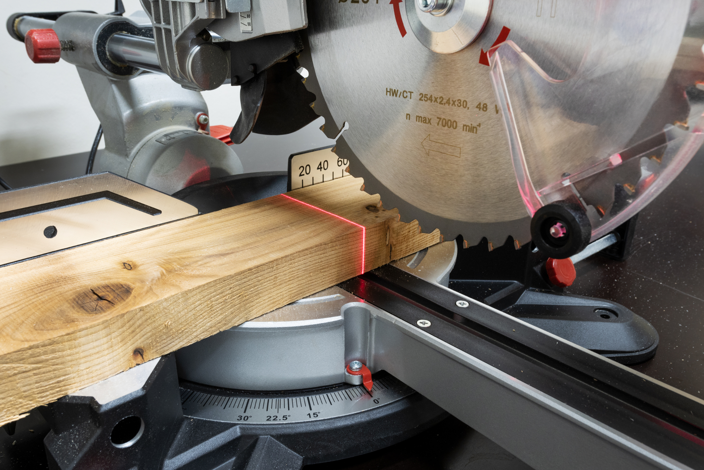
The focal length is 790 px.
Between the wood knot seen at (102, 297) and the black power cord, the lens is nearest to the wood knot.
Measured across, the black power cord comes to 0.007 meters.
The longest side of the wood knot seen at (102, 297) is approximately 0.027 meters.
